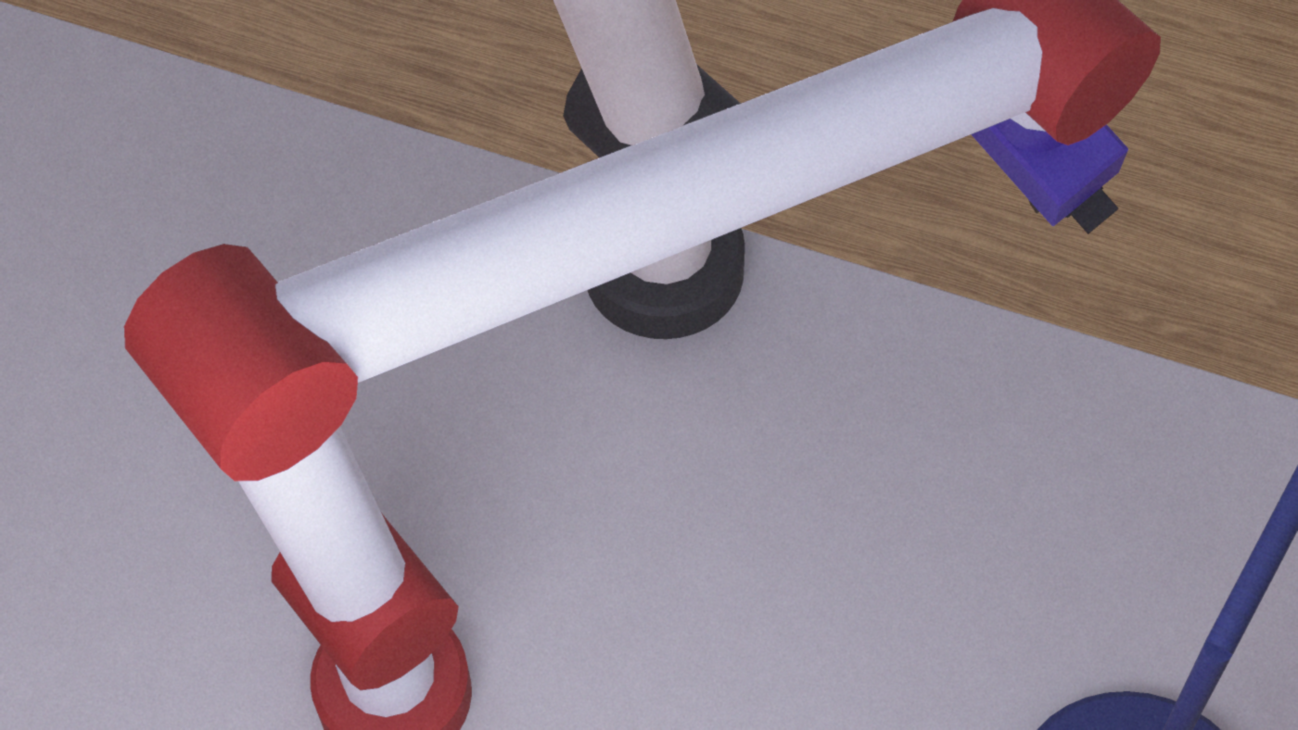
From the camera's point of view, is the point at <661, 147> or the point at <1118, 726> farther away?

Between the point at <1118, 726> and the point at <661, 147>, the more distant from the lens is the point at <1118, 726>.

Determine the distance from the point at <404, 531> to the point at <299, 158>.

The point at <404, 531> and the point at <299, 158> sit about 0.9 feet from each other.

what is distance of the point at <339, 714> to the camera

The image puts the point at <339, 714> at a depth of 4.1 feet.

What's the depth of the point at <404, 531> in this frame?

From where the picture was taken, the point at <404, 531> is about 4.4 feet away.

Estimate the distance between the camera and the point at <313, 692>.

The point at <313, 692> has a depth from the camera of 4.1 feet.

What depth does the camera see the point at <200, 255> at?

The z-distance from the camera to the point at <200, 255> is 3.0 feet.

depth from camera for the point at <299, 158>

Relative to the camera, the point at <299, 158> sits at a depth of 4.8 feet.

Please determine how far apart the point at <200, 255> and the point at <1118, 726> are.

The Euclidean distance from the point at <200, 255> to the point at <1118, 726> measures 2.0 feet.

